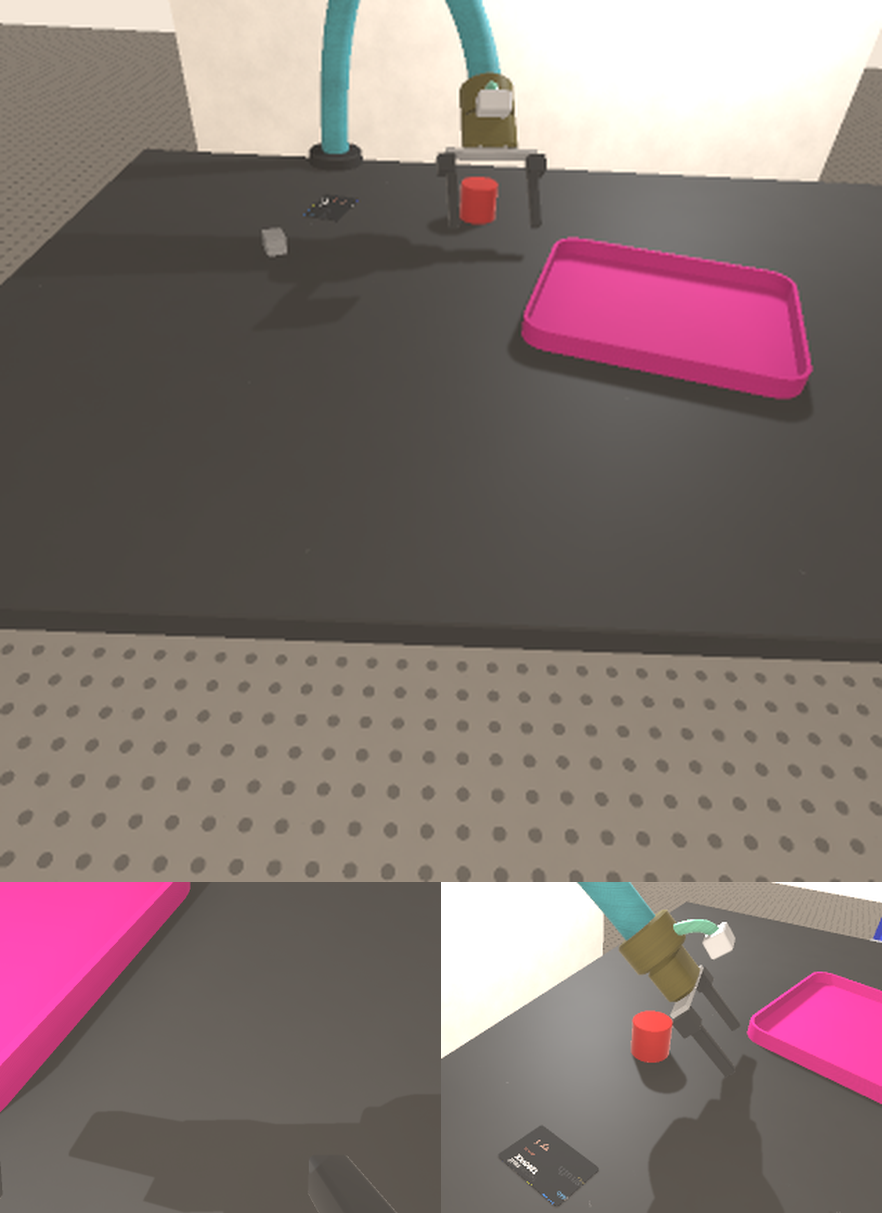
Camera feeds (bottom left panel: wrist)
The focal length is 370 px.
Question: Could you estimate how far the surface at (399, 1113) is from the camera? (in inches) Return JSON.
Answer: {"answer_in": 7.3}

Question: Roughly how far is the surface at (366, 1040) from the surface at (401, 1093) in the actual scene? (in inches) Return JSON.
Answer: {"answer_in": 1.2}

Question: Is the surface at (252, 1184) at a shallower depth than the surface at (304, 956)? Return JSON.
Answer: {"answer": true}

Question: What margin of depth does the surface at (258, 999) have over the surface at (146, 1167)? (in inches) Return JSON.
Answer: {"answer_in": 2.2}

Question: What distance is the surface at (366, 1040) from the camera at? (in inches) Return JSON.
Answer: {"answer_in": 8.1}

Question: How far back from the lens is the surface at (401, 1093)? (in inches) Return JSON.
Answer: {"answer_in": 7.5}

